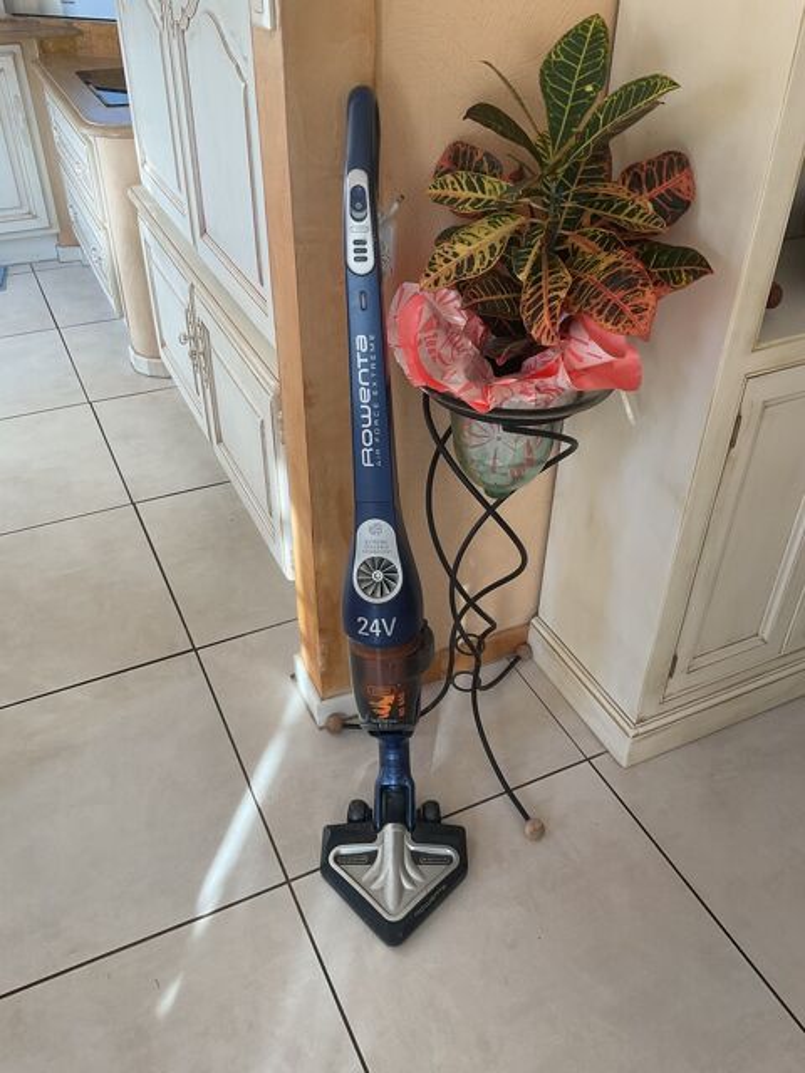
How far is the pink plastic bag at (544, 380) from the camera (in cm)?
125.2
